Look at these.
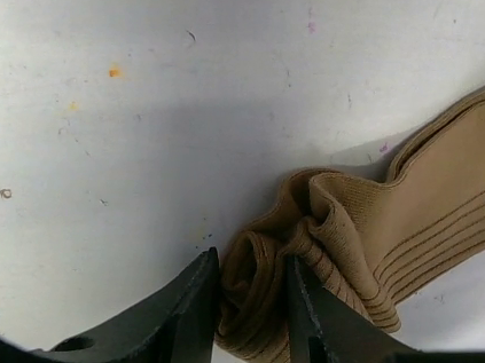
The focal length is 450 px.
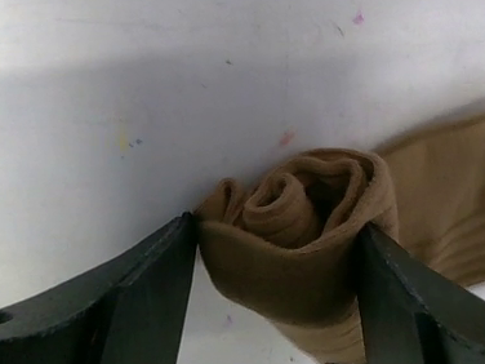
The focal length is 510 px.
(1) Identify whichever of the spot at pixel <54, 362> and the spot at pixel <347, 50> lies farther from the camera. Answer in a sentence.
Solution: Ranking the spot at pixel <54, 362> and the spot at pixel <347, 50> by depth, the farther comes out as the spot at pixel <347, 50>.
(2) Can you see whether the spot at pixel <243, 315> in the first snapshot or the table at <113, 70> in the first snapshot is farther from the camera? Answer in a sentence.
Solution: Checking the spot at pixel <243, 315> in the first snapshot against the table at <113, 70> in the first snapshot, the farther from the camera turns out to be the spot at pixel <243, 315> in the first snapshot.
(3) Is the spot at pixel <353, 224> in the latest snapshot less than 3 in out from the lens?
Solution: No.
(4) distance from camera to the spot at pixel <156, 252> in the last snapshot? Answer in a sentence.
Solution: The spot at pixel <156, 252> in the last snapshot has a depth from the camera of 4.6 in.
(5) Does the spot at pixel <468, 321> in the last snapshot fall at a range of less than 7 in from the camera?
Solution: Yes.
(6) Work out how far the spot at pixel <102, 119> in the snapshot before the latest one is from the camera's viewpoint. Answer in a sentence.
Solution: The camera is separated from the spot at pixel <102, 119> in the snapshot before the latest one by 4.9 in.
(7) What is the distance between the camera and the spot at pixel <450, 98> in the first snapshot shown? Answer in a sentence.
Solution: The camera depth at the spot at pixel <450, 98> in the first snapshot shown is 6.5 in.
